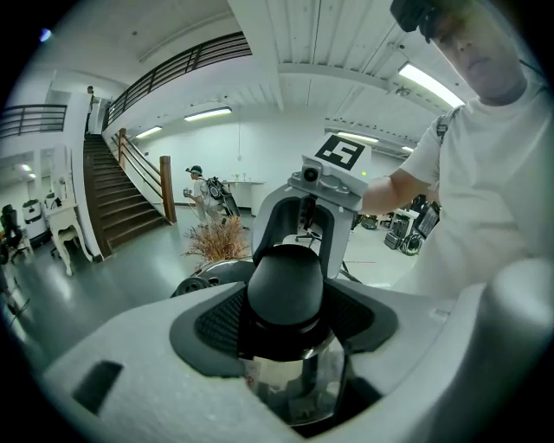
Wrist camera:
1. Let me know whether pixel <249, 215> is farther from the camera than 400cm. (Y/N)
N
